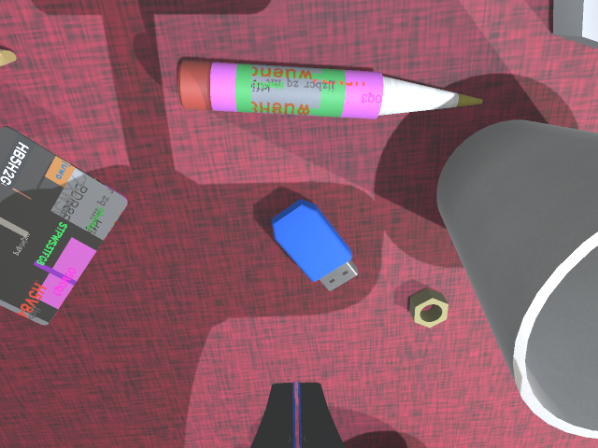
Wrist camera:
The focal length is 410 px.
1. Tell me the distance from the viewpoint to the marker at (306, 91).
I'd estimate 14.4 centimeters.
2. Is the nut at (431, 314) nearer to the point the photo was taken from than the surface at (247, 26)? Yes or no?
no
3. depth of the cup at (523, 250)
The depth is 10.3 centimeters.
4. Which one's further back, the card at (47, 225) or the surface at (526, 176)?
The card at (47, 225) is further away.
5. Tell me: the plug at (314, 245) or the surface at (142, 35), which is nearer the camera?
The surface at (142, 35) sits closer.
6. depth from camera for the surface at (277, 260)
Looks like 19.4 centimeters.
